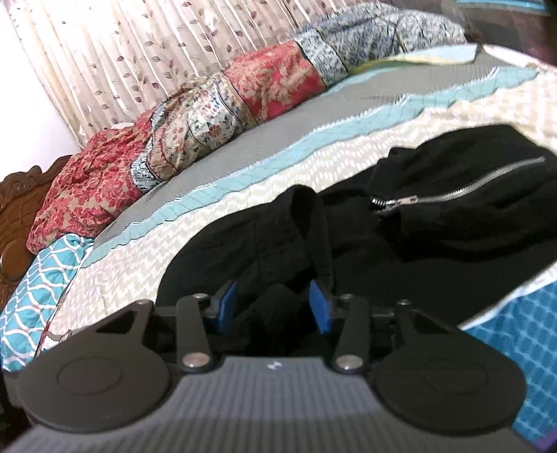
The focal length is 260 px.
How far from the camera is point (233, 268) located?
8.13 inches

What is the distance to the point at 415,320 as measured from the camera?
0.074 m

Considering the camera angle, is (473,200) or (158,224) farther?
(158,224)

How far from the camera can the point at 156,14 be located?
0.871 m

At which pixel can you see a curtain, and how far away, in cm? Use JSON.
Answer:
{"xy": [139, 45], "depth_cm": 97.1}

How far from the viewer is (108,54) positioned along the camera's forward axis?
0.980m

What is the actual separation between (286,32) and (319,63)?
67.9 centimetres

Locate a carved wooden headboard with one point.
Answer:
[14,223]

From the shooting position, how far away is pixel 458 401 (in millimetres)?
34

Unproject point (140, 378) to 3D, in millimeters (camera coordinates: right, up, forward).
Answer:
(-29, -35, 45)

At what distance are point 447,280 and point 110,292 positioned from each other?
1.627 feet

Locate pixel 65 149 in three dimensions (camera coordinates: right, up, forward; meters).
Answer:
(-1.237, 0.448, 1.146)

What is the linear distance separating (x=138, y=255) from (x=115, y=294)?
96 mm

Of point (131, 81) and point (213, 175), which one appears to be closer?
point (213, 175)

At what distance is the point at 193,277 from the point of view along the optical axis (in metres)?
0.212

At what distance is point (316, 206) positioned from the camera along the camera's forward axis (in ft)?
0.701

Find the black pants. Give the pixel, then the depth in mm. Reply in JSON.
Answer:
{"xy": [366, 251], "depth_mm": 189}

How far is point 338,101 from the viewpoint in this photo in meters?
0.513

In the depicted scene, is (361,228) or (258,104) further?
(258,104)

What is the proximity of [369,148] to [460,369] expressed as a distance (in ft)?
1.049

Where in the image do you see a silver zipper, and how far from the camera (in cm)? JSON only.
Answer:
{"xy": [457, 194], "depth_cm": 15.9}
